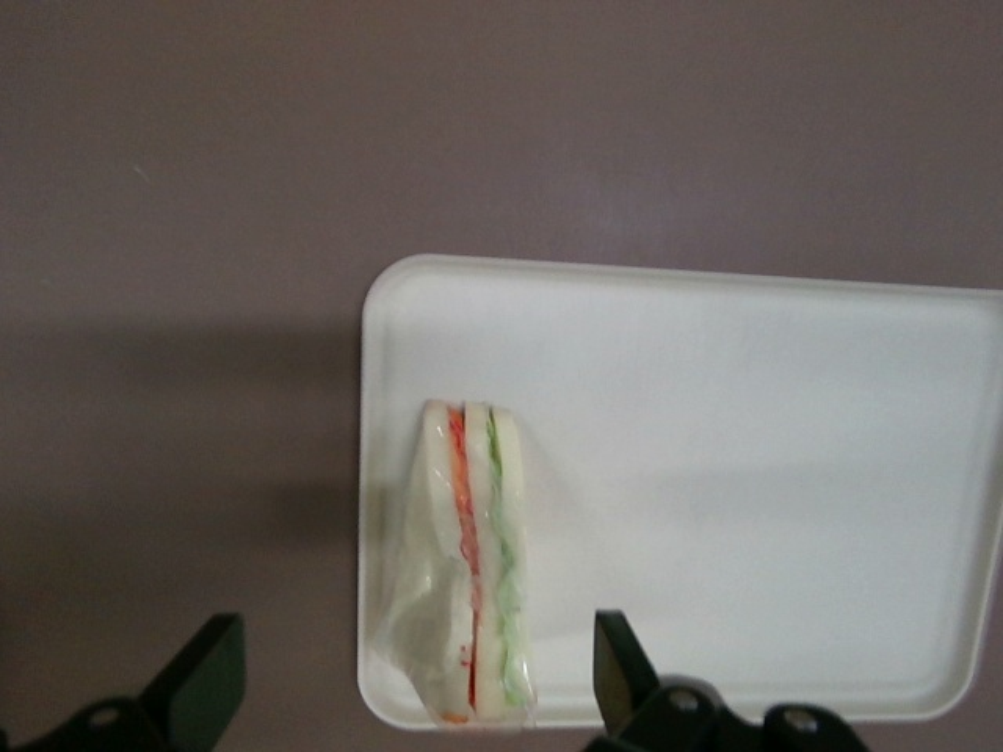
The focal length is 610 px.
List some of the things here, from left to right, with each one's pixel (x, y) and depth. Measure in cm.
- wrapped sandwich: [453, 616], 31.9 cm
- white plastic tray: [787, 489], 35.2 cm

